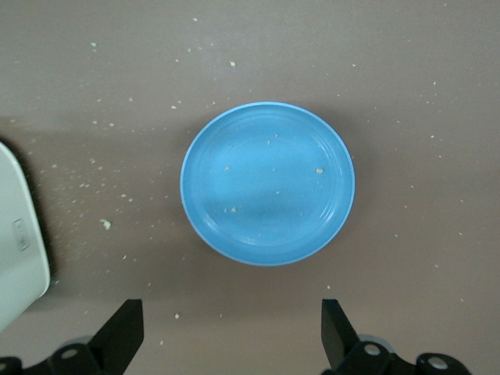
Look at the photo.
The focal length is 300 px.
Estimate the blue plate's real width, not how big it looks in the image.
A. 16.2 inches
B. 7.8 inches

B

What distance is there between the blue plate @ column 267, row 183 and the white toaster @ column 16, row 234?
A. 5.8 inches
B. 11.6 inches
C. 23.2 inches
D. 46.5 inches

B

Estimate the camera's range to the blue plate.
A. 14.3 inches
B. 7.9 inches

A

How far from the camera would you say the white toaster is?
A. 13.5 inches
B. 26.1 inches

A

